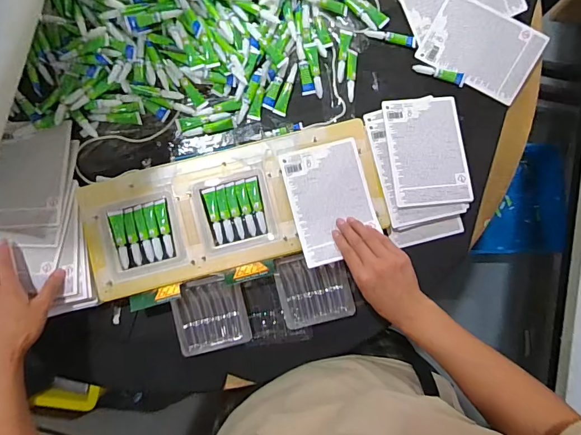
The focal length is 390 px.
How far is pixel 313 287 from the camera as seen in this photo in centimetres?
58.4

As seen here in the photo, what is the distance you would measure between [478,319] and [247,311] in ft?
3.632

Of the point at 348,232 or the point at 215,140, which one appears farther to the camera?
the point at 215,140

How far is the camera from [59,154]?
0.586m

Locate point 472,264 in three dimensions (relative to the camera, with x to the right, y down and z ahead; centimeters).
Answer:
(64.1, 16.6, 138.1)

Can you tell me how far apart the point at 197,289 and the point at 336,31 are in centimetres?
45.5

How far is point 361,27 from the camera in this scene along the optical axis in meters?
0.623

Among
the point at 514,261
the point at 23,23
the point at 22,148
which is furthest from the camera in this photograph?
the point at 514,261

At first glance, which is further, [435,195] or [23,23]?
[435,195]

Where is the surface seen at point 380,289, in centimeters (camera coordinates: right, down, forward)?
(11.1, 8.9, 48.6)

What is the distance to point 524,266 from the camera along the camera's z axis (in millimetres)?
1295

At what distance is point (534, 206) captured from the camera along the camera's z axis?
4.374ft

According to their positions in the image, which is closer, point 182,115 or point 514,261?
point 182,115

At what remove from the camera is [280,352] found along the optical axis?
71.1 centimetres

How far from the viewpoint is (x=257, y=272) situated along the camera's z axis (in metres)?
0.557

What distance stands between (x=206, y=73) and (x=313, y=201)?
0.247 metres

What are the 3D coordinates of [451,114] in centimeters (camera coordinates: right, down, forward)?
(25.1, -16.0, 61.2)

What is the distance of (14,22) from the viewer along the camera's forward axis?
0.466m

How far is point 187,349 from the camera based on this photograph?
1.840 ft

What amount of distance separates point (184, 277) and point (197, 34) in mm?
356

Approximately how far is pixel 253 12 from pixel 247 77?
0.331 ft

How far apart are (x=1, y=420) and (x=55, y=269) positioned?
0.196 metres

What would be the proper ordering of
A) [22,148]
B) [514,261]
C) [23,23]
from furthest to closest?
[514,261] → [22,148] → [23,23]
